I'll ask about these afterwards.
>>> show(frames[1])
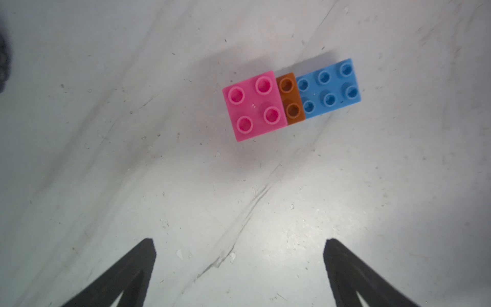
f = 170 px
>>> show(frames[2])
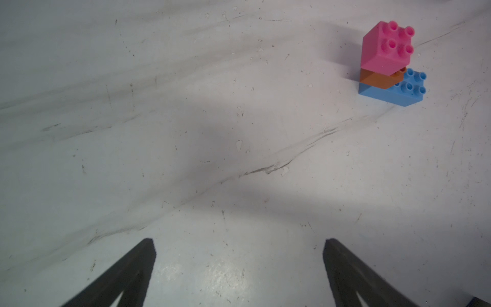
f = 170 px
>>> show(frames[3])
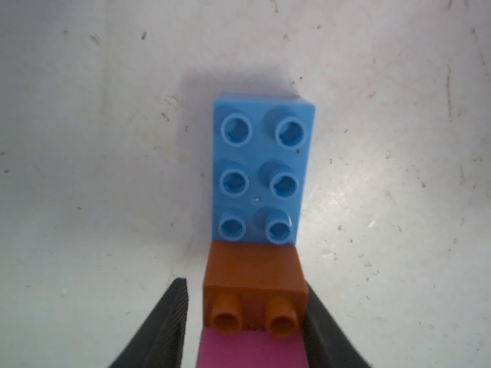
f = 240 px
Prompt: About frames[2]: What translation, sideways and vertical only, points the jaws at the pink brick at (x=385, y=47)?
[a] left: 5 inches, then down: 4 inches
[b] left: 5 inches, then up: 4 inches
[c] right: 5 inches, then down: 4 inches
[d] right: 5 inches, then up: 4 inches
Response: [d] right: 5 inches, then up: 4 inches

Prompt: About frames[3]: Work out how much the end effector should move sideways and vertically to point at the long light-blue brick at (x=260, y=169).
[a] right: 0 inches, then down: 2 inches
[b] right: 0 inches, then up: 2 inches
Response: [b] right: 0 inches, then up: 2 inches

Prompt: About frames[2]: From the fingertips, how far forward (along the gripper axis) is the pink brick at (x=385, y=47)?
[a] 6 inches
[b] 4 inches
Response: [b] 4 inches

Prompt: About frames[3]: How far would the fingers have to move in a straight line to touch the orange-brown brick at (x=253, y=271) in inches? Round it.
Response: 1 inch

